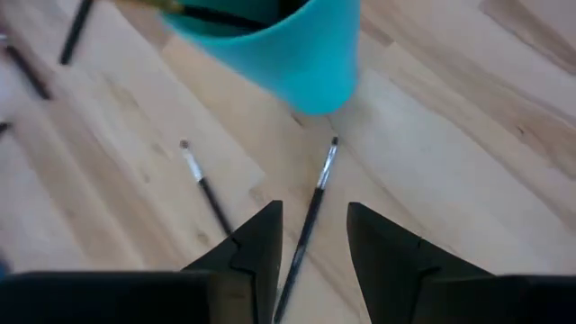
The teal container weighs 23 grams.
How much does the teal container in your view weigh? 23 grams
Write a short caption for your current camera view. A robot gripper reaches over slim brushes beside a teal container.
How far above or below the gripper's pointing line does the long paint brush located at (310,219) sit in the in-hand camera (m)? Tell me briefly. Should be 0.054 m down.
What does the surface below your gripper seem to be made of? Light-coloured wood
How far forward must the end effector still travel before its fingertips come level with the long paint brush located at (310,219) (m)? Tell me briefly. About 0.084 m along the axis.
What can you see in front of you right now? Thin black-handled brushes lie scattered on a wooden surface near a teal container, with my dark gripper fingers at the bottom of the view.
